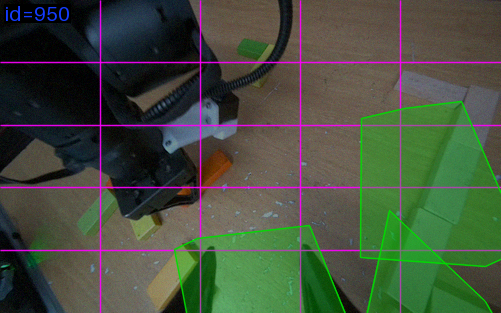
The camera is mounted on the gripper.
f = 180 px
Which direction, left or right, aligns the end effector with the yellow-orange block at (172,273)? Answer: left
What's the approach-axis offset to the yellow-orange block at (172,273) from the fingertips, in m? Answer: 0.06
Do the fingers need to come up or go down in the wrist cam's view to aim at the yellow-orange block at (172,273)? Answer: down
